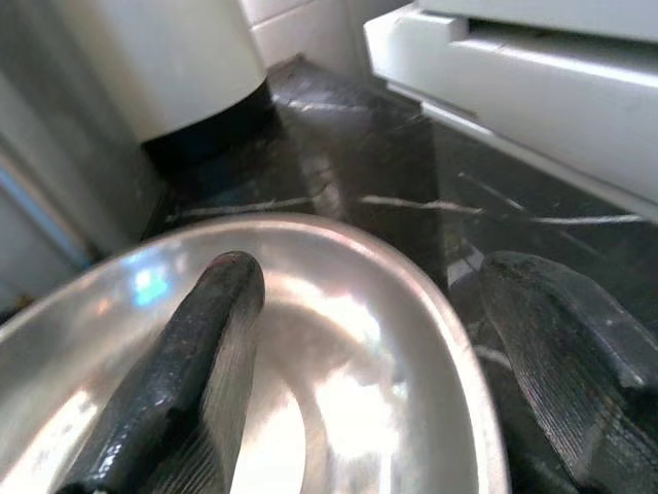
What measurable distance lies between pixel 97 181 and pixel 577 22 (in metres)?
0.260

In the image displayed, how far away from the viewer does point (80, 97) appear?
0.223 metres

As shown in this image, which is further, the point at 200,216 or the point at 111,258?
the point at 200,216

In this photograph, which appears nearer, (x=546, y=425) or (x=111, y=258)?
(x=546, y=425)

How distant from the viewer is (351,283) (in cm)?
15.3

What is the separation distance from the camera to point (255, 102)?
34.7 centimetres

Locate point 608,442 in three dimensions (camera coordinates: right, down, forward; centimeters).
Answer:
(4.2, 3.0, 6.1)

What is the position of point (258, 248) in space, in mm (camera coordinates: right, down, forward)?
(-30, 4, 175)

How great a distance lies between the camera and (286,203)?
0.250 m

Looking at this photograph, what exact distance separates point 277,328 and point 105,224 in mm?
121

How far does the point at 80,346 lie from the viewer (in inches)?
7.01

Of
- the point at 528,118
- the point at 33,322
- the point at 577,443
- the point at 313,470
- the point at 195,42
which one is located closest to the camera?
the point at 577,443

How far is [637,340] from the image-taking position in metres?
0.062

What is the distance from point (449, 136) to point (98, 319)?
219 mm

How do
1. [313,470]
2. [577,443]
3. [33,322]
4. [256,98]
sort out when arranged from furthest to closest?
[256,98]
[33,322]
[313,470]
[577,443]

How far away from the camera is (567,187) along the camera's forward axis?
0.638 ft

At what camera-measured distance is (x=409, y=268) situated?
0.136 m

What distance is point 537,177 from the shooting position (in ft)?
0.675

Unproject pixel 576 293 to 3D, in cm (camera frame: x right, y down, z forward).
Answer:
(4.4, 1.0, 7.2)

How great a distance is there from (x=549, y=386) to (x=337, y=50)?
500 millimetres

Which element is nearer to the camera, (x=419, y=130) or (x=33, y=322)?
(x=33, y=322)
